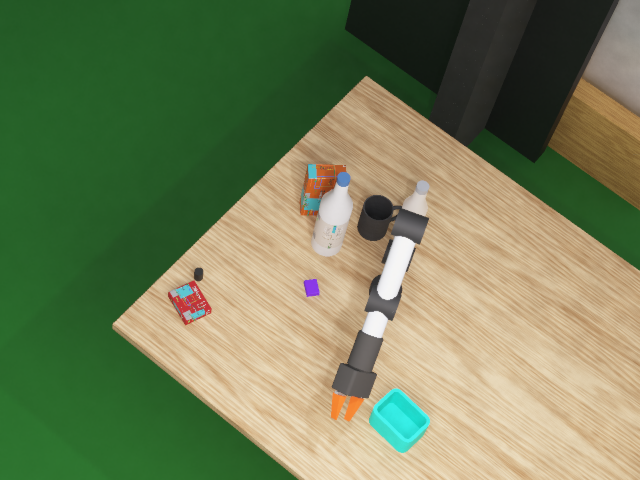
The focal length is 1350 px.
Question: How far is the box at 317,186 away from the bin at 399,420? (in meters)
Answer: The distance from the box at 317,186 to the bin at 399,420 is 0.59 m.

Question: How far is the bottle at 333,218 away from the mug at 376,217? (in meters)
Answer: The distance from the bottle at 333,218 to the mug at 376,217 is 0.25 m.

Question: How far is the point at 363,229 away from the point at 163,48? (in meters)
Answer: The distance from the point at 363,229 to the point at 163,48 is 1.57 m.

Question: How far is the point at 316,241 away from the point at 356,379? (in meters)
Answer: The distance from the point at 316,241 to the point at 356,379 is 0.53 m.

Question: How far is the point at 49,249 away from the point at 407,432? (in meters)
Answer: The distance from the point at 49,249 to the point at 407,432 is 1.55 m.

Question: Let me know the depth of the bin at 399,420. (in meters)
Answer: The camera sees the bin at 399,420 at a depth of 3.08 m.

